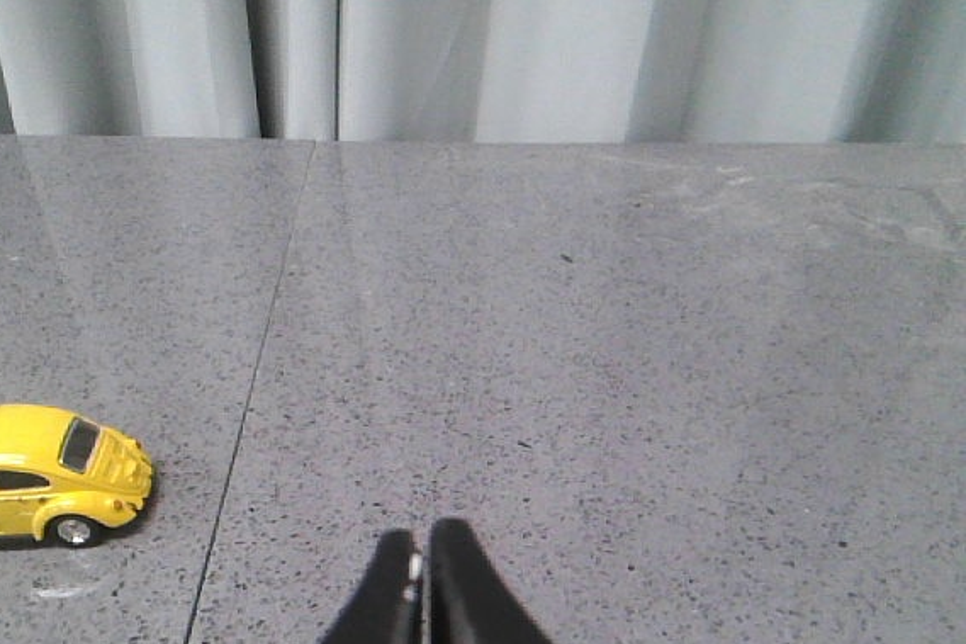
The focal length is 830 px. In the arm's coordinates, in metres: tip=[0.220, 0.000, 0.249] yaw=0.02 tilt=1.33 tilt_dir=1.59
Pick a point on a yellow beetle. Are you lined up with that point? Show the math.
Yellow beetle: at (36, 471)
Going straight down, the gripper lands: below the picture
Error right in the picture: about -0.142 m
Error up in the picture: about 0.146 m
Picture right, in the arm's axes = (cos(yaw), sin(yaw)) = (cos(0.02), sin(0.02)) = (1.000, 0.020)
Picture up, in the arm's axes = (-sin(yaw), cos(yaw)) = (-0.020, 1.000)
Move = error right * picture right + error up * picture up = -0.142 * (1.000, 0.020) + 0.146 * (-0.020, 1.000) = (-0.145, 0.143) m
New position = tip + move = (0.220, 0.000) + (-0.145, 0.143) = (0.075, 0.143) m
Length of the move = sqrt((-0.145)^2 + 0.143^2) = 0.204 m
Lined up (within 0.02 m)? 0.204 >= 0.02, so no
